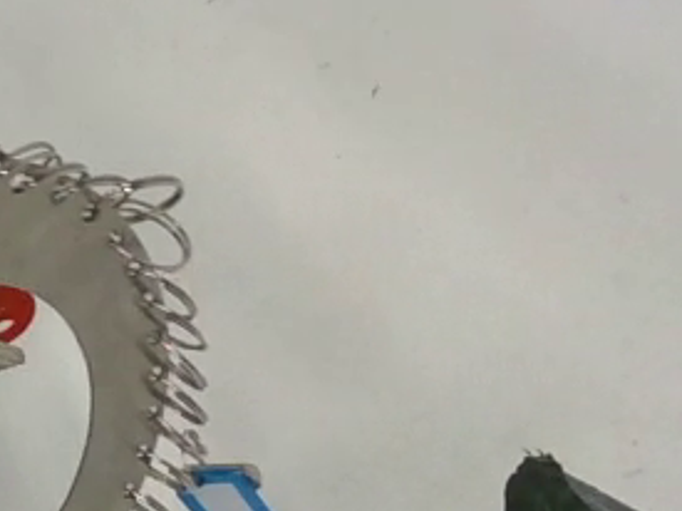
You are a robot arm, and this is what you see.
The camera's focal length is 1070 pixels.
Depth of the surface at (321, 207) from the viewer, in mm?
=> 501mm
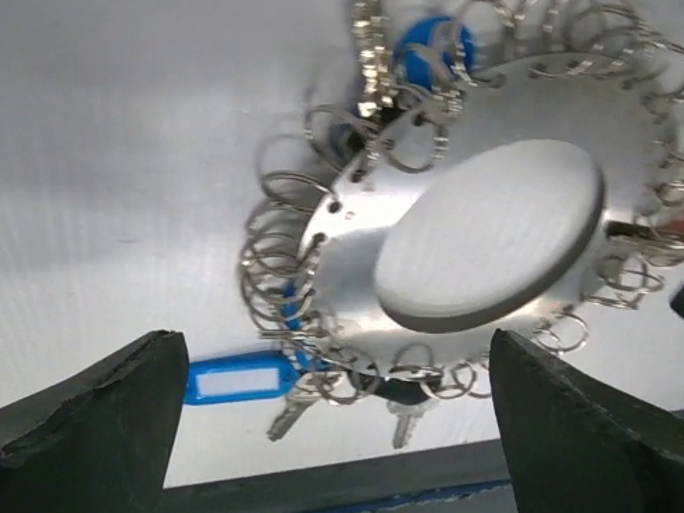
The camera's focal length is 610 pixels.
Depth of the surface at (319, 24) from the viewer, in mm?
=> 146mm
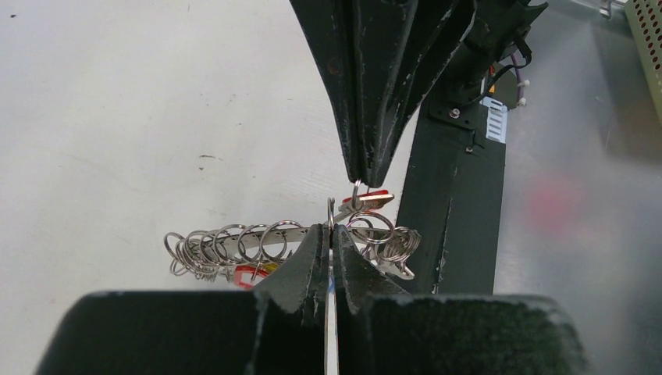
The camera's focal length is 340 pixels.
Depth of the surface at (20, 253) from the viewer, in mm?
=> 324mm
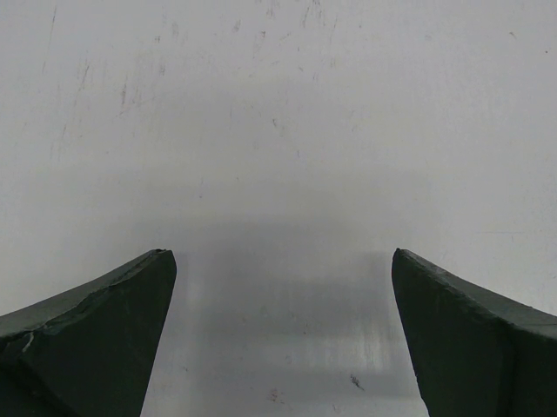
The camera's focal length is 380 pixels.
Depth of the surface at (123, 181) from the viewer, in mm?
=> 209mm
